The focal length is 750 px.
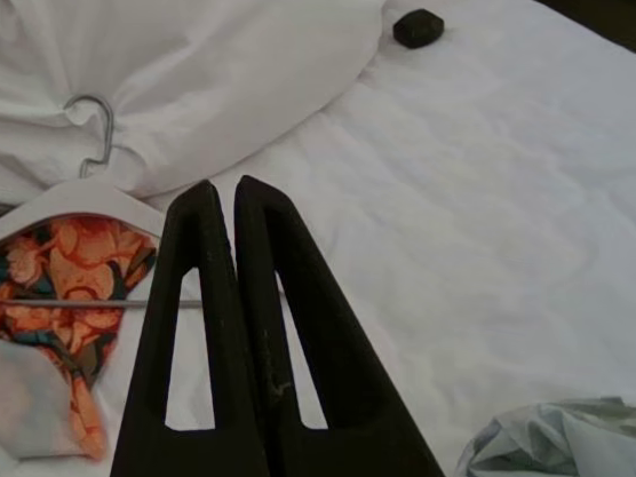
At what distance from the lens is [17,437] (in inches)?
24.45

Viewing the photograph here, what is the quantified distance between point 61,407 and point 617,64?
0.723m

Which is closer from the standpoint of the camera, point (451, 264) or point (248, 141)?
point (451, 264)

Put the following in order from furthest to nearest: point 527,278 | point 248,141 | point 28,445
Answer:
1. point 248,141
2. point 527,278
3. point 28,445

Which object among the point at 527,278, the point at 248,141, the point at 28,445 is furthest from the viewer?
the point at 248,141

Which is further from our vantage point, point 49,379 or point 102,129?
point 102,129

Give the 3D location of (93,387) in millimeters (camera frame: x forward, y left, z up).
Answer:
(670, 211, -141)

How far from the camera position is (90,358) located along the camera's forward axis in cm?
67.8

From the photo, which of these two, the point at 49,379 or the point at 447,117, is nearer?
the point at 49,379

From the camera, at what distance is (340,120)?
90.8 cm

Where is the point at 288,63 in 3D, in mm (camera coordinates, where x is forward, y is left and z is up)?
(837, 36, 195)

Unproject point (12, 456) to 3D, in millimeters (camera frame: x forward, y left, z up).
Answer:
(619, 271, -196)

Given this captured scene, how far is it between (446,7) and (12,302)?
69.8 centimetres

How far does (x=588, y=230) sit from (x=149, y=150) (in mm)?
430

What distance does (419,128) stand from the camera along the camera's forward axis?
2.882 feet

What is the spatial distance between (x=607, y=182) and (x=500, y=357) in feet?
0.779

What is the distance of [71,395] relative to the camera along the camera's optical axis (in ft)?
2.101

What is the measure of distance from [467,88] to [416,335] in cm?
36.8

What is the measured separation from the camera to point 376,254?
2.464 feet

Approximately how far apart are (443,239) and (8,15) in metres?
0.497

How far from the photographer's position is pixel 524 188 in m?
0.794

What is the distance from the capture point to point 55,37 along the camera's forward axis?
2.443 feet

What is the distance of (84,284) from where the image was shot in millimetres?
741
